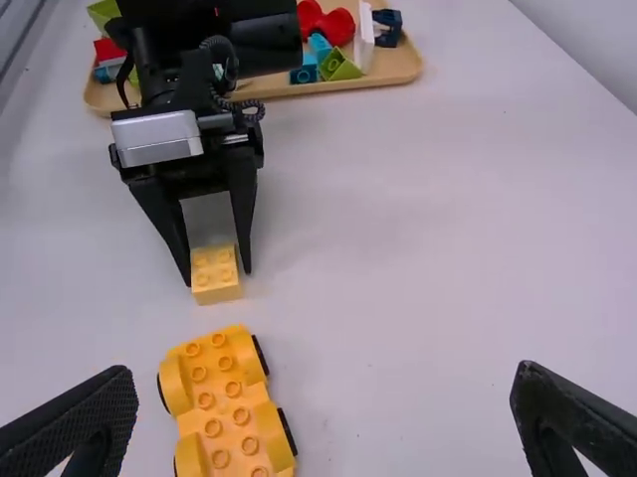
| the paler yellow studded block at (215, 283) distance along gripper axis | 16 cm |
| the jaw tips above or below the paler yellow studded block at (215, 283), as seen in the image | below |
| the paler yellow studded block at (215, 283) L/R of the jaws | left |
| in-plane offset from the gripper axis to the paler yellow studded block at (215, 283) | left 7 cm, then down 7 cm |
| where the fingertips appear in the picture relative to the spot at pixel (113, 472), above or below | above |
